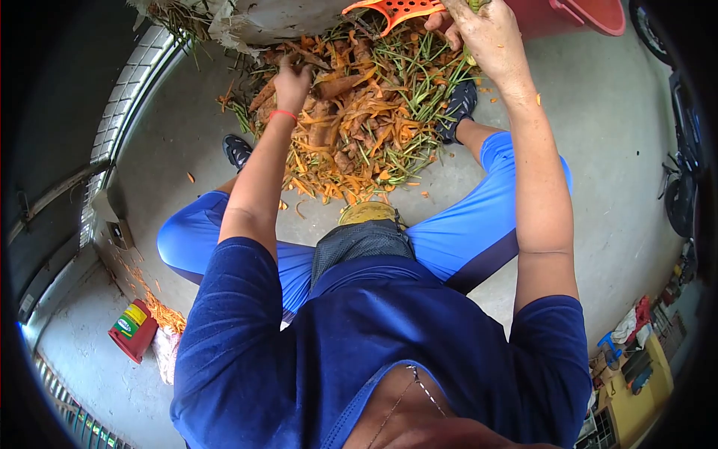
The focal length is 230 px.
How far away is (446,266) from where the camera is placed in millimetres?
379

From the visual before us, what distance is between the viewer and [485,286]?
3.373 feet

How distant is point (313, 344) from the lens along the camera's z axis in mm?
177

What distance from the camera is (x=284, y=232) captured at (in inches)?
34.85

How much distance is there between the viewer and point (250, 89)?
628 millimetres

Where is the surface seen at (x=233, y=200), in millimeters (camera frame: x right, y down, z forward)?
(-176, -35, 284)

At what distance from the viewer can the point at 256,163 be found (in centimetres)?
30.2

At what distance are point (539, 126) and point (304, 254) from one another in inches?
17.70

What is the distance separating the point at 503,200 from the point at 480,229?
6.1cm

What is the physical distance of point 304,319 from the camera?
0.694ft

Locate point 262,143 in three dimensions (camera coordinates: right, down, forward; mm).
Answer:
(-153, -129, 322)

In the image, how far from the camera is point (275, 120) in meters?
0.338

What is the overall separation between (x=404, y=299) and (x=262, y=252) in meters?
0.167

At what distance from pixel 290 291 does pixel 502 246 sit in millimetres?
381

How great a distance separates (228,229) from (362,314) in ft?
0.633

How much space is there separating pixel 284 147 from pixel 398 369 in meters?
0.347

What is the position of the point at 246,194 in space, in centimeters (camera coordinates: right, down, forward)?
(-15.4, -4.2, 28.4)

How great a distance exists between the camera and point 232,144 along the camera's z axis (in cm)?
68.8
